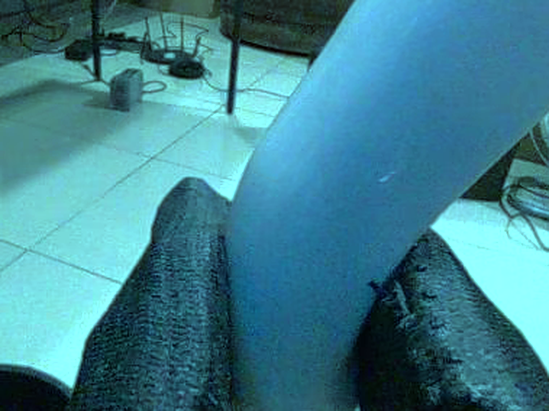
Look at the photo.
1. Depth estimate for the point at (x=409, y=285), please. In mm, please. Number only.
70
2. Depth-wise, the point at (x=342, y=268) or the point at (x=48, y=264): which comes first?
point at (x=342, y=268)
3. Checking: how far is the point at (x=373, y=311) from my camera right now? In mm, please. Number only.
72
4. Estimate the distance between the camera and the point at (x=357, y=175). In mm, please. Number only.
68
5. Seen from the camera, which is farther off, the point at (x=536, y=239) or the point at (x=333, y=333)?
point at (x=536, y=239)
